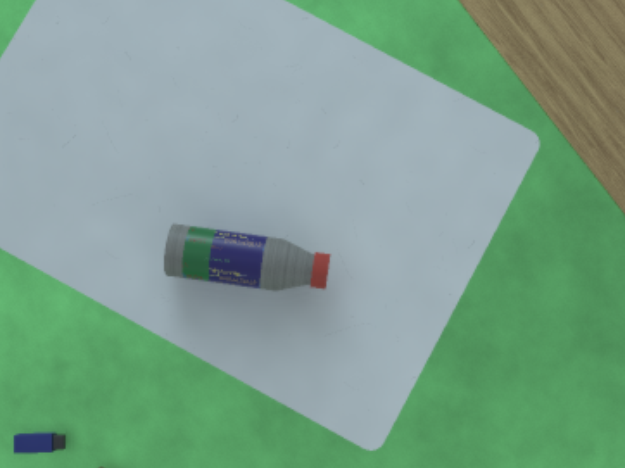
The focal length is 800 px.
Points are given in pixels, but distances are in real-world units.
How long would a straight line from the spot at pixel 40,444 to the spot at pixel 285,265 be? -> About 255 millimetres.
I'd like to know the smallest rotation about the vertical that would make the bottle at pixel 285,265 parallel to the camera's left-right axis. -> About 8 deg.
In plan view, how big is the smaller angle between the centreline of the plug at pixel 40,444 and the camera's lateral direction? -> About 2 deg.
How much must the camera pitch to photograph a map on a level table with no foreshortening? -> About 8 deg.
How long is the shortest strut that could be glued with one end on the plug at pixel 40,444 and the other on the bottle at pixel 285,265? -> About 160 millimetres.
